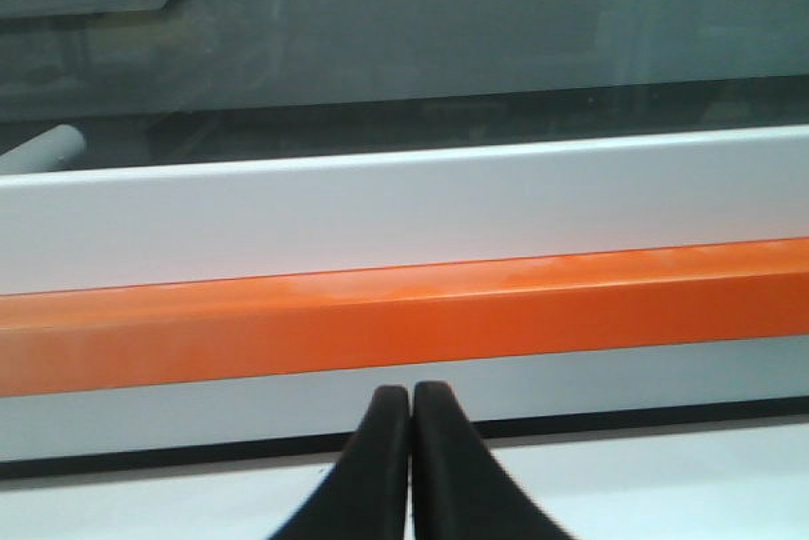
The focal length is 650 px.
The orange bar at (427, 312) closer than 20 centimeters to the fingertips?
Yes

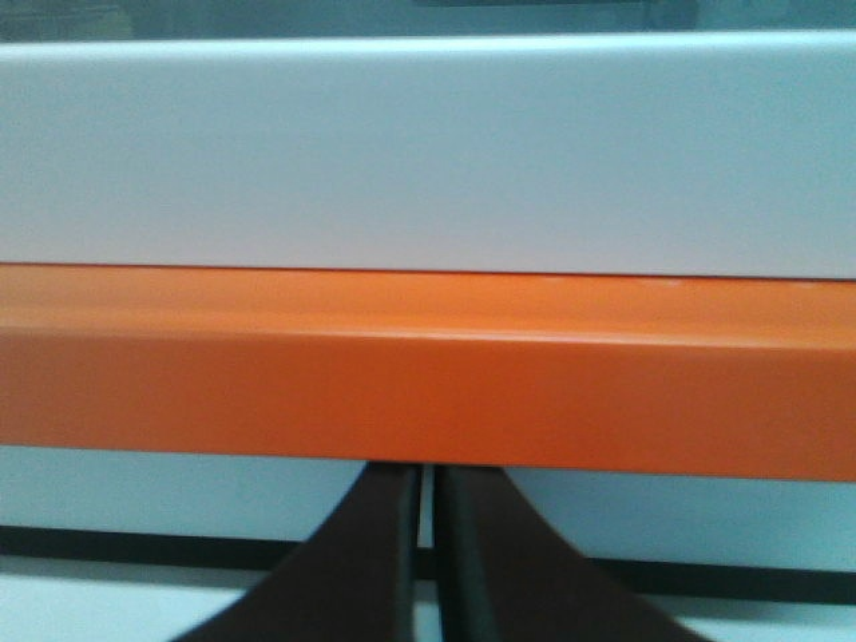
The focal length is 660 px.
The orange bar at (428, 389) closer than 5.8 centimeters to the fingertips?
Yes

